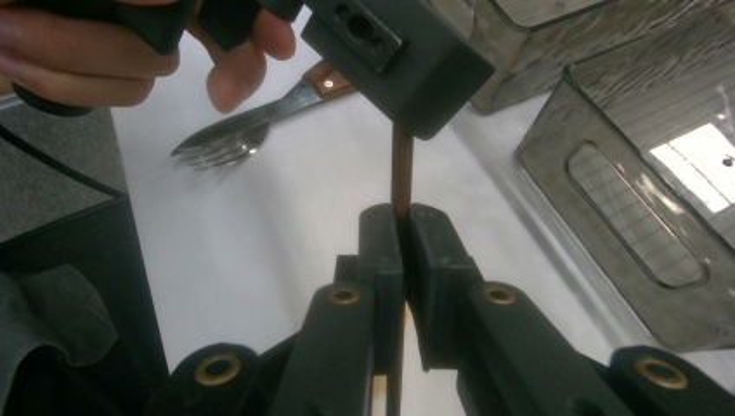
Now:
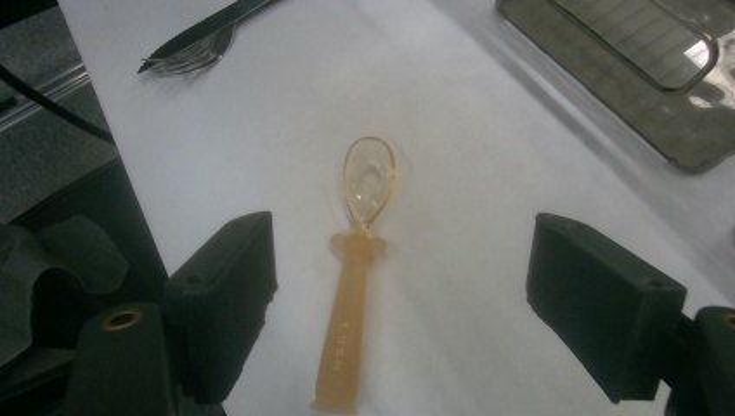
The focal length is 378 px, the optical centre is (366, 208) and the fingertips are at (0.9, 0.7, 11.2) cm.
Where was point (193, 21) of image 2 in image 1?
[232, 114]
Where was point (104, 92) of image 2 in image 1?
[132, 164]
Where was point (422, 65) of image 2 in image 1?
[442, 197]
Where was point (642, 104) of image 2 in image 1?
[635, 280]
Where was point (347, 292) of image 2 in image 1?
out of view
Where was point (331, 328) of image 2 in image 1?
out of view
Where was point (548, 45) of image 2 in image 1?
[557, 202]
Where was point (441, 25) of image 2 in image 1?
[463, 160]
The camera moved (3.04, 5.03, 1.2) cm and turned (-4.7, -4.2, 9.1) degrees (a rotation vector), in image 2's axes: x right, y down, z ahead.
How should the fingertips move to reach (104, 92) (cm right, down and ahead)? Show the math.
In image 1: (132, 164)
Lens distortion: small
Without the rotation = (132, 164) rotated by (4.7, 4.2, -9.1) degrees = (161, 169)
Parallax in y = 169 - 92 = 77 px
Pixels from centre = 169 - 208 = -39 px
Depth = (focal length * move down - pixels from centre * move ahead) / parallax = (378 * 5.03 - (-39) * 1.2) / 77 = (1901.34 - (-46.8)) / 77 = 1948.14 / 77 = 25.3 cm
Right of the camera ≈ -17.7 cm
Down from the camera ≈ -7.8 cm
From the fingertips = (right, down, depth) - fingertips = (-17.7, -7.8, 25.3) - (0.9, 0.7, 11.2) = (-18.6, -8.5, 14.1) cm
Between the fingers? no
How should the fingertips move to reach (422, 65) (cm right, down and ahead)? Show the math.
In image 1: (442, 197)
Lens distortion: small
Without the rotation = (442, 197) rotated by (4.7, 4.2, -9.1) degrees = (467, 151)
Parallax in y = 151 - 65 = 86 px
Pixels from centre = 151 - 208 = -57 px
Depth = (focal length * move down - pixels from centre * move ahead) / parallax = (378 * 5.03 - (-57) * 1.2) / 86 = (1901.34 - (-68.4)) / 86 = 1969.74 / 86 = 22.9 cm
Right of the camera = (x - centre x) * depth / focal length = (422 - 366) * 22.9 / 378 = 3.4 cm
Down from the camera = (y - centre y) * depth / focal length = (65 - 208) * 22.9 / 378 = -8.7 cm
From the fingertips = (right, down, depth) - fingertips = (3.4, -8.7, 22.9) - (0.9, 0.7, 11.2) = (2.5, -9.4, 11.7) cm
Between the fingers? no
